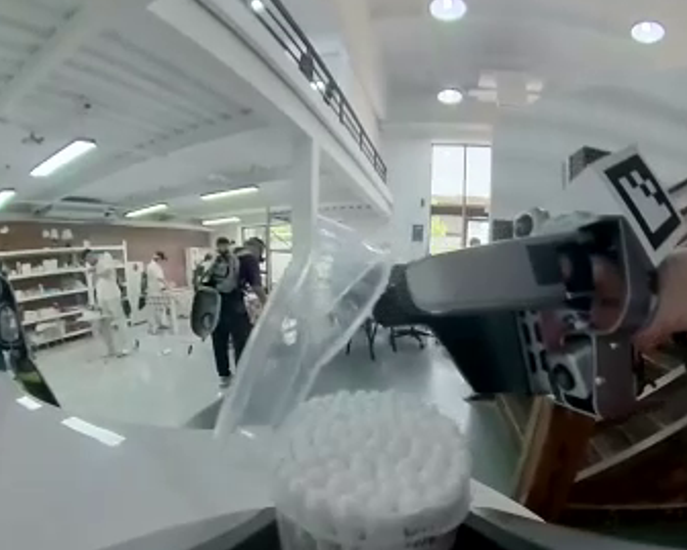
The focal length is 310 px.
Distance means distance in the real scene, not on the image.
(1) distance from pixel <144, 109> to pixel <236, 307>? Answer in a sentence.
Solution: distance from pixel <144, 109> to pixel <236, 307> is roughly 231.3 centimeters
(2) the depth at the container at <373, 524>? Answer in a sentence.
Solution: From the viewpoint of this photo, the container at <373, 524> is 4.5 centimeters away.
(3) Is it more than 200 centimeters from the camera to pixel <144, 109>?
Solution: yes
